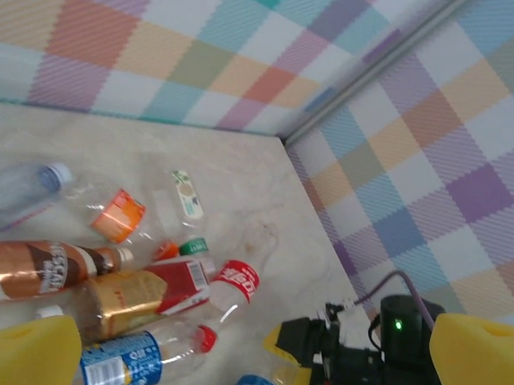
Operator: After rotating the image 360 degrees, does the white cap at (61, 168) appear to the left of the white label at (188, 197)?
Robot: yes
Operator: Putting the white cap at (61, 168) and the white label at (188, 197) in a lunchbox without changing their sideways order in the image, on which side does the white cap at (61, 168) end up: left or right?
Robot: left
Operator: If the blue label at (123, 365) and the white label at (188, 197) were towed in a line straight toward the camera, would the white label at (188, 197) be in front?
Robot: no
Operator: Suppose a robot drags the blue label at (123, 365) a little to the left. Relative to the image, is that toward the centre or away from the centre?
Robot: away from the centre
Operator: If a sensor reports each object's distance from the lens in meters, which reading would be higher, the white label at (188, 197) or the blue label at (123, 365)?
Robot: the white label
